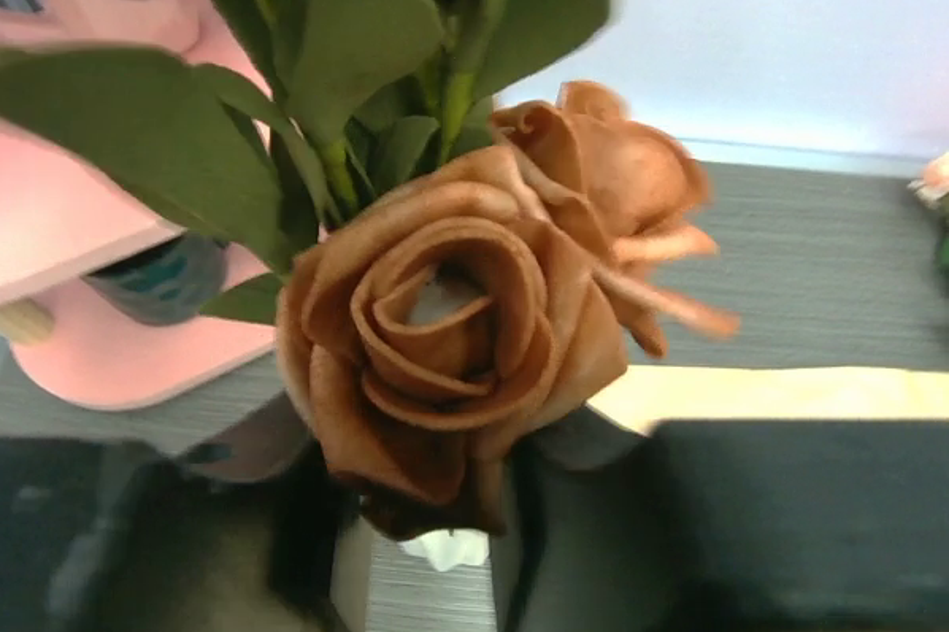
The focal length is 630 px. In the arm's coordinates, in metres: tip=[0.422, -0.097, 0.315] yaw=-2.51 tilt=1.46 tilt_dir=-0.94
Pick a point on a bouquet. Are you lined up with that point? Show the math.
Bouquet: pixel (461, 245)
Where the gripper would land if lowered straight down: (428, 340)
Offset right in the picture ≈ 0.005 m
Offset up in the picture ≈ -0.020 m (as if seen from straight overhead; perspective puts the point's pixel above the landing spot)
Picture right, in the arm's axes = (cos(yaw), sin(yaw)) = (cos(-2.51), sin(-2.51)) = (-0.807, -0.590)
Picture up, in the arm's axes = (-sin(yaw), cos(yaw)) = (0.590, -0.807)
Move = offset right · picture right + offset up · picture up = 0.005 · (-0.807, -0.590) + (-0.020) · (0.590, -0.807) = (-0.016, 0.013) m
Goal = tip + move = (0.422, -0.097) + (-0.016, 0.013) = (0.406, -0.084) m
Length of the move = √((-0.016)² + 0.013²) = 0.021 m
Lined up (within 0.02 m)? 0.021 ≥ 0.02, so no
